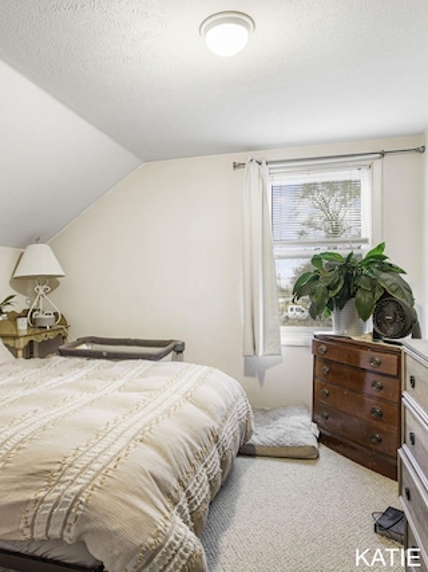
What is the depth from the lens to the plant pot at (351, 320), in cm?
278.1
